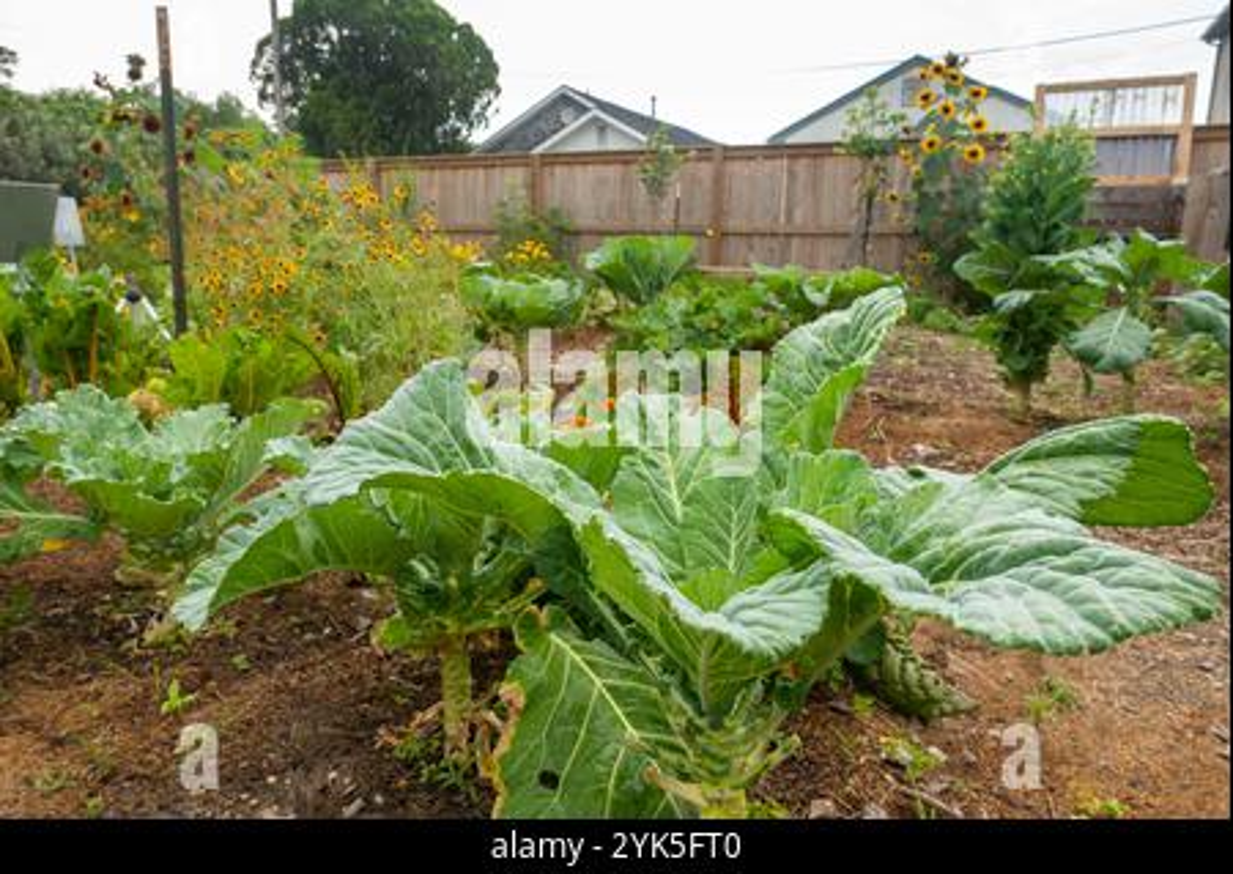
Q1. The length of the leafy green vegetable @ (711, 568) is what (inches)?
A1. 37.1 inches

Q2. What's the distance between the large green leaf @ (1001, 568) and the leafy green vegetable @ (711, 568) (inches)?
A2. 10.0 inches

